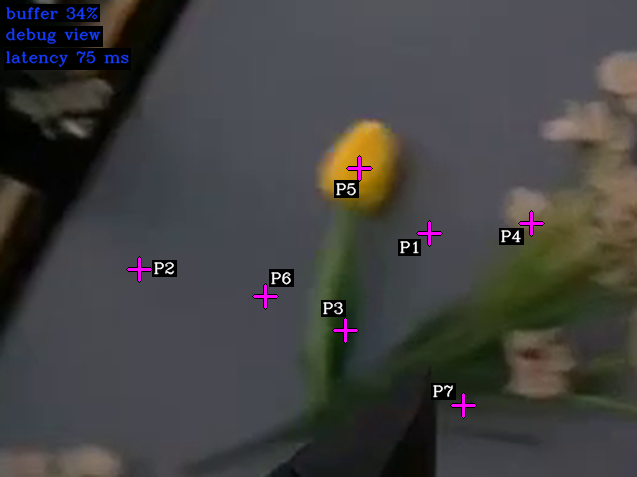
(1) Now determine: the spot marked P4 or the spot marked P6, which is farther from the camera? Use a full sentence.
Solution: Of the spot marked P4 and the spot marked P6, the one sitting further away is the spot marked P6.
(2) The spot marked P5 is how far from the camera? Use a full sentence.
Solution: The photo places the spot marked P5 at a depth of 396 millimetres.
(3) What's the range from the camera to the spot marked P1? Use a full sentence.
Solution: The spot marked P1 is at a depth of 376 millimetres.
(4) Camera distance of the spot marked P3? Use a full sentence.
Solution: The estimated depth of the spot marked P3 from the camera is 390 millimetres.
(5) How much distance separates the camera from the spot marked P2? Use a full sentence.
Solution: The spot marked P2 is at a depth of 586 millimetres.
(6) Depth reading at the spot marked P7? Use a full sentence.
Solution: In camera coordinates, the spot marked P7 has a depth of 317 millimetres.
